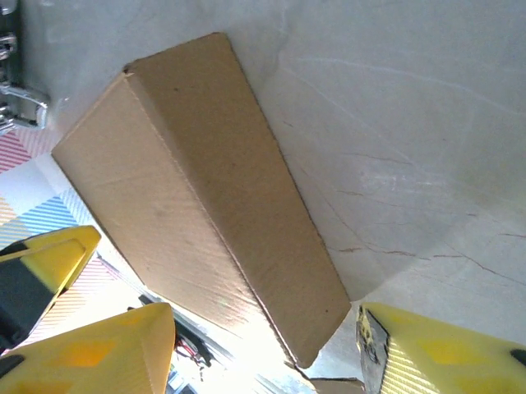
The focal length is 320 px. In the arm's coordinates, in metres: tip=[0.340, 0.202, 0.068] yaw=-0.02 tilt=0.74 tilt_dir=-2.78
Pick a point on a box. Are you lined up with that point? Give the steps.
Box: at (198, 189)
Going straight down, the gripper lands at: (358, 214)
Offset right in the picture: about -0.042 m
Offset up in the picture: about 0.016 m
Picture right, in the arm's axes = (cos(yaw), sin(yaw)) = (cos(-0.02), sin(-0.02)) = (1.000, -0.020)
Picture up, in the arm's axes = (-sin(yaw), cos(yaw)) = (0.020, 1.000)
Move = offset right * picture right + offset up * picture up = -0.042 * (1.000, -0.020) + 0.016 * (0.020, 1.000) = (-0.042, 0.017) m
New position = tip + move = (0.340, 0.202) + (-0.042, 0.017) = (0.298, 0.219) m
Length of the move = sqrt((-0.042)^2 + 0.017^2) = 0.045 m
Lined up (within 0.02 m)? 0.045 >= 0.02, so no
